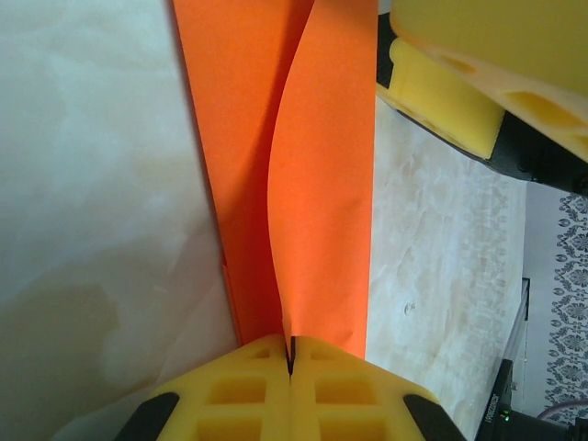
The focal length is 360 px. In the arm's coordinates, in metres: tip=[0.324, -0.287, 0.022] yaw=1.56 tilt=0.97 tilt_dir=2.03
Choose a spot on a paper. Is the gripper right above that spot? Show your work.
Paper: pixel (322, 184)
Going straight down, the gripper lands at: (269, 348)
Offset right in the picture ≈ 0.013 m
Offset up in the picture ≈ 0.045 m
Picture right, in the arm's axes = (cos(yaw), sin(yaw)) = (cos(1.56), sin(1.56)) = (0.011, 1.000)
Picture up, in the arm's axes = (-sin(yaw), cos(yaw)) = (-1.000, 0.011)
Move = offset right × picture right + offset up × picture up = 0.013 × (0.011, 1.000) + 0.045 × (-1.000, 0.011) = (-0.045, 0.013) m
Goal = tip + move = (0.324, -0.287) + (-0.045, 0.013) = (0.279, -0.274) m
Distance to move = √((-0.045)² + 0.013²) = 0.047 m
Lined up (within 0.02 m)? 0.047 ≥ 0.02, so no
